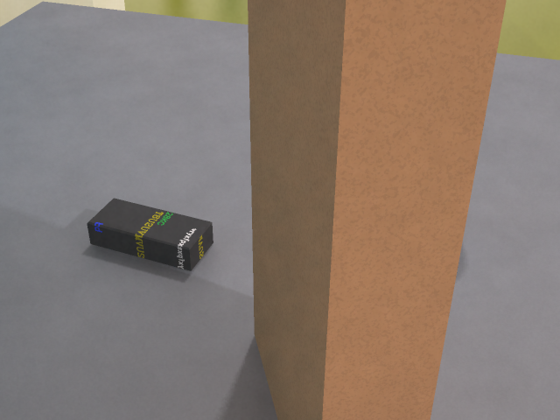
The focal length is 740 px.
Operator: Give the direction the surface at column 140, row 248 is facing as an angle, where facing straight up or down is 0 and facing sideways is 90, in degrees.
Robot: 90
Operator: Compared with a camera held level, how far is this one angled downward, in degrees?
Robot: 35
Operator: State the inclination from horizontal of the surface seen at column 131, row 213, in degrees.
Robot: 0
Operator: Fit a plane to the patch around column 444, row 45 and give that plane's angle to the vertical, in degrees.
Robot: 0
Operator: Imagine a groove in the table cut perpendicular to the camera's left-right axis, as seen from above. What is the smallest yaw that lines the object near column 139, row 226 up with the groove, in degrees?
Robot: 68
